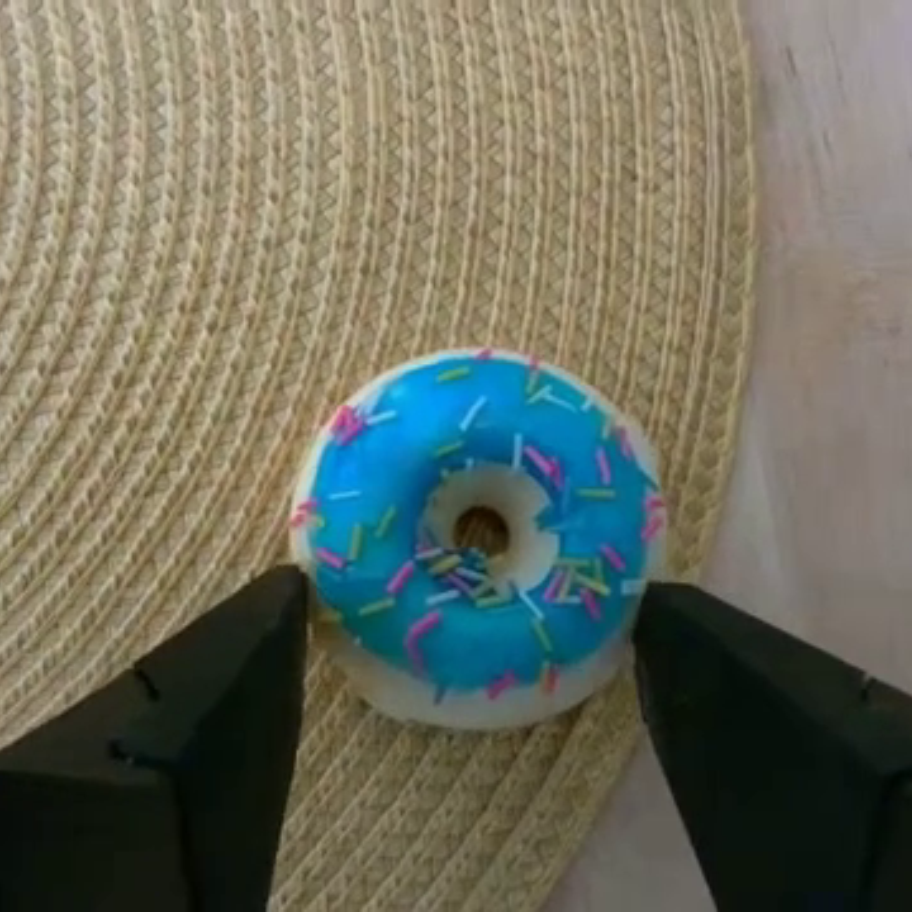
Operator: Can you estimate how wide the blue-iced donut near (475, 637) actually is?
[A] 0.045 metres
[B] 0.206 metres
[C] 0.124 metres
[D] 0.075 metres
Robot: A
